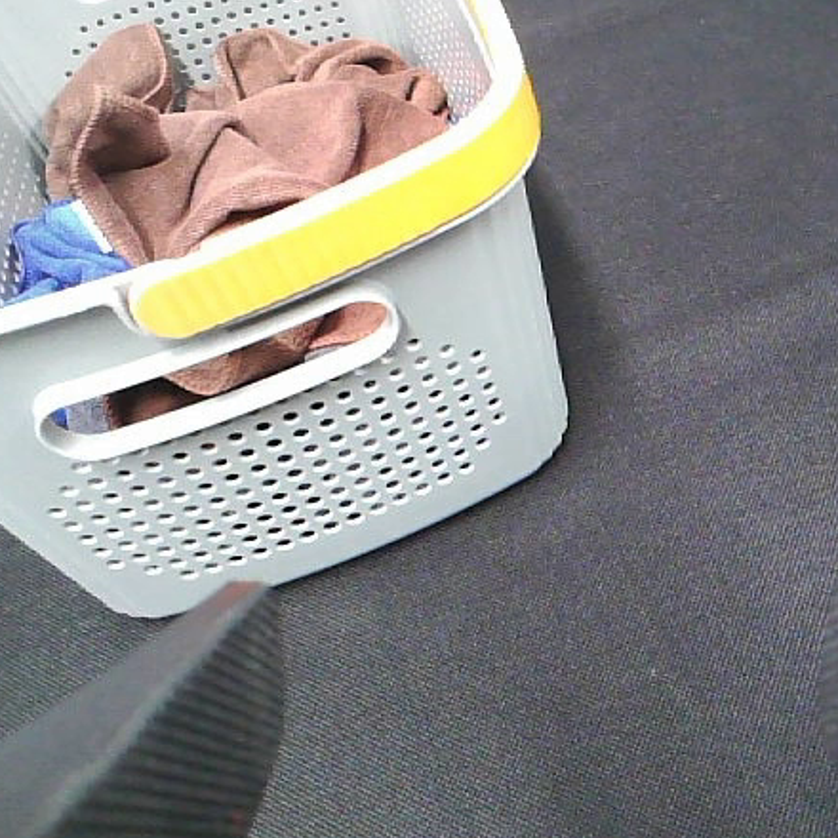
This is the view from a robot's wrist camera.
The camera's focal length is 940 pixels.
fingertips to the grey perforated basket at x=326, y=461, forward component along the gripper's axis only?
235 millimetres forward.

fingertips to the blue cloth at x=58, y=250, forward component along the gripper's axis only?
370 millimetres forward.

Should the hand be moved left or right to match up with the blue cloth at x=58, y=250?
Left, I think.

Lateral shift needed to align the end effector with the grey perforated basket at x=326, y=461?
83 millimetres left, roughly.

